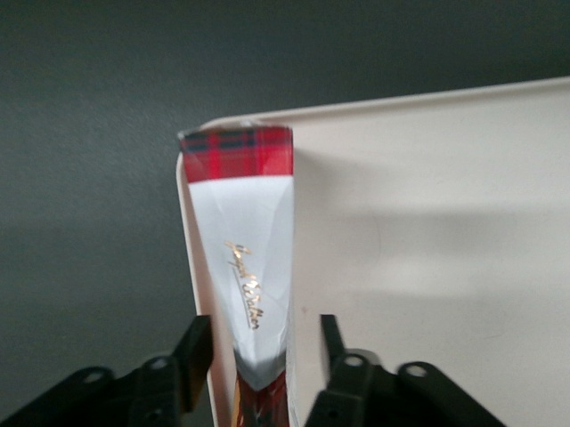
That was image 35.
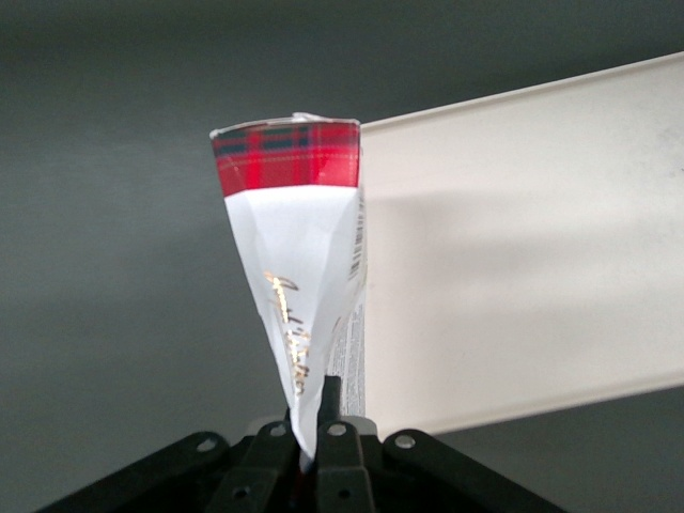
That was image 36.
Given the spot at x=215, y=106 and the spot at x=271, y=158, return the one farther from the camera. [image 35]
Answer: The spot at x=215, y=106.
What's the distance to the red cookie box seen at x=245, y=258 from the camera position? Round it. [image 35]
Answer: Roughly 14cm.
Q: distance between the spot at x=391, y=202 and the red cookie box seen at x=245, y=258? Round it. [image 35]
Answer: Roughly 12cm.
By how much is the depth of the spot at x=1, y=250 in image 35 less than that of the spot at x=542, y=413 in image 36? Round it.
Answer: 13cm.
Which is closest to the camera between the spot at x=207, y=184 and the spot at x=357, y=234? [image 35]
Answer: The spot at x=207, y=184.
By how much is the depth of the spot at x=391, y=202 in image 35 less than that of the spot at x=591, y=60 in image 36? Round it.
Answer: 10cm.
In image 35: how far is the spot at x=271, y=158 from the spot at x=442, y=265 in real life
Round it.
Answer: Roughly 15cm.
